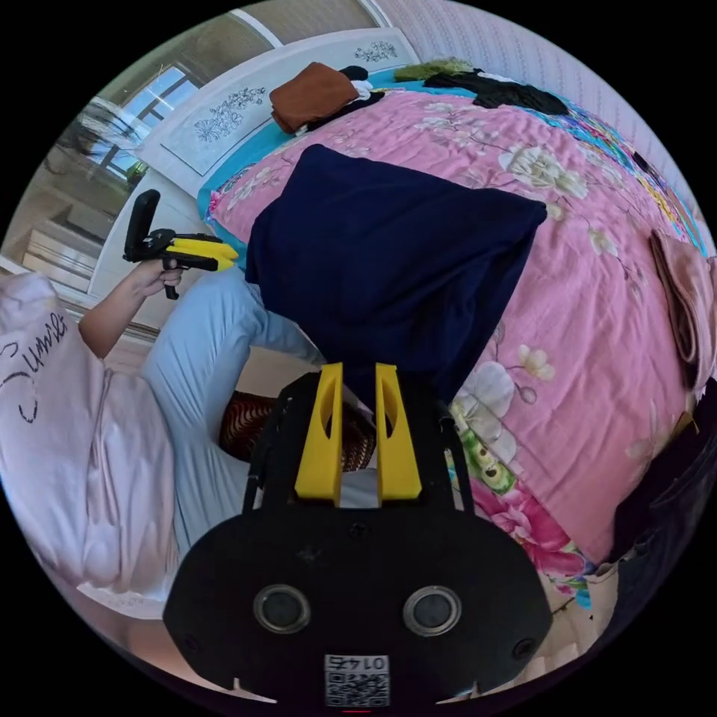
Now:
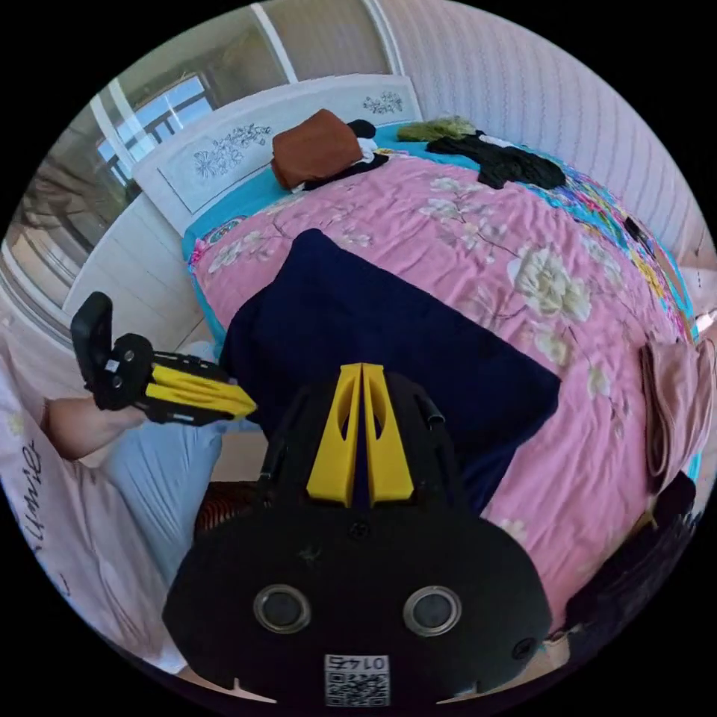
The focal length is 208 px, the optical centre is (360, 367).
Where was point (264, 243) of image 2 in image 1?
[275, 173]
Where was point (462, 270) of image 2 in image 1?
[454, 160]
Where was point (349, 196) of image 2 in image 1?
[349, 126]
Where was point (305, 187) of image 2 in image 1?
[307, 129]
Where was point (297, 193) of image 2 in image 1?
[301, 134]
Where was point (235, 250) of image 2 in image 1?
[250, 186]
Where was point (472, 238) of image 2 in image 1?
[464, 140]
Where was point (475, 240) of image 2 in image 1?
[466, 141]
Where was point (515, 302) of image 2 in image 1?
[505, 177]
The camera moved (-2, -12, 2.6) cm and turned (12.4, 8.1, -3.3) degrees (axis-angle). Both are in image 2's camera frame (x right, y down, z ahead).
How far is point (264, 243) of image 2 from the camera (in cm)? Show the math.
Match in image 1: (275, 173)
Lens distortion: too large to triangulate
Estimated depth ≈ 36.3 cm
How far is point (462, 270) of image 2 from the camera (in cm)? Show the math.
Match in image 1: (454, 160)
Lens distortion: too large to triangulate
Estimated depth ≈ 26.2 cm
